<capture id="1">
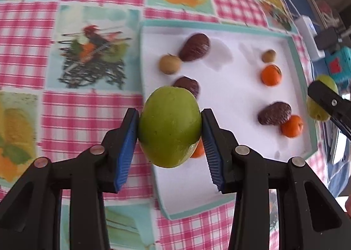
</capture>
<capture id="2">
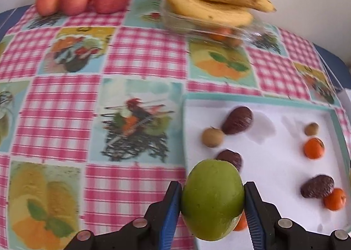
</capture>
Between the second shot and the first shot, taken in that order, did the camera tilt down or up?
Down.
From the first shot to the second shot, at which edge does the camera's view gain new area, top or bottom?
Top.
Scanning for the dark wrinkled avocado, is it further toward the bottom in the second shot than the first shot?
Yes.
